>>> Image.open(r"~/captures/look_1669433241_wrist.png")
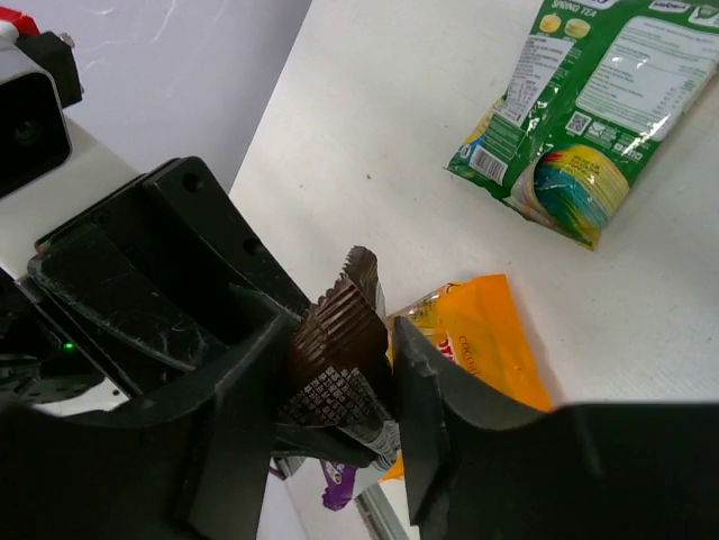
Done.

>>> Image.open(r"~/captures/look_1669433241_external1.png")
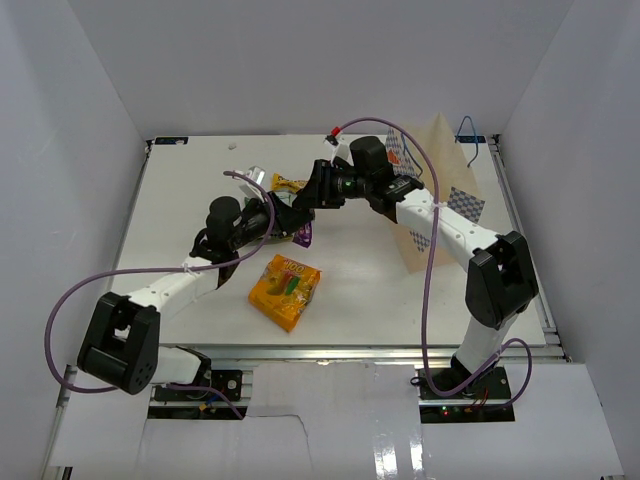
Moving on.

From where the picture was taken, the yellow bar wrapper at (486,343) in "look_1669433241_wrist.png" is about 0.302m away.
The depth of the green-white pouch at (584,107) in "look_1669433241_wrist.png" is 0.276m.
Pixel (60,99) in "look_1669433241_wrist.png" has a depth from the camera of 0.142m.
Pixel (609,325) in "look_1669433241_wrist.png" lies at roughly 0.287m from the camera.
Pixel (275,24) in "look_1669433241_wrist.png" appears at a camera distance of 0.603m.
